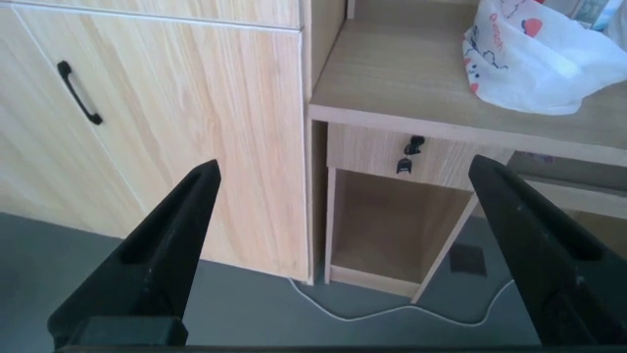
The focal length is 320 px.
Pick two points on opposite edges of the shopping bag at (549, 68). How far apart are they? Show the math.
True size ≈ 22.3 cm
Edge pixels: (466, 30), (596, 91)
Apparent size = sqrt((596 - 466)^2 + (91 - 30)^2) = 144 px
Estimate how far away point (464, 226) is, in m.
1.126
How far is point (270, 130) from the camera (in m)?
0.542
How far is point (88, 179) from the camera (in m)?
0.789
